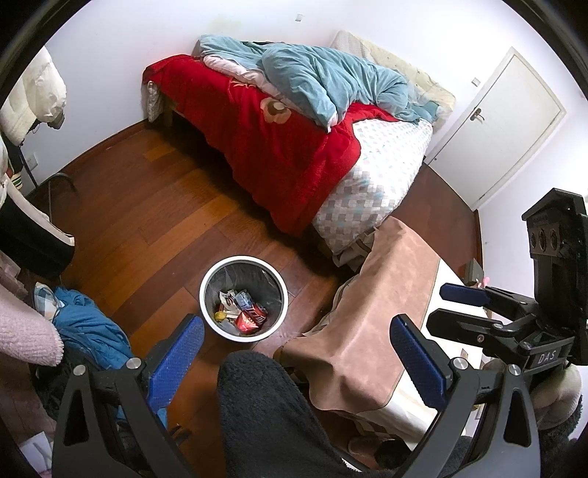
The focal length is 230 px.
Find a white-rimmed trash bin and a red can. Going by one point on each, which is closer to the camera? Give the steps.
White-rimmed trash bin: at (209, 279), depth ≈ 60.5 cm
Red can: at (259, 314), depth ≈ 72.2 cm
Depths: 60.5 < 72.2
Closer to the camera: white-rimmed trash bin
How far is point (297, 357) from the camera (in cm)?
49.6
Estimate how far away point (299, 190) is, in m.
0.833
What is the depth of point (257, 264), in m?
0.674
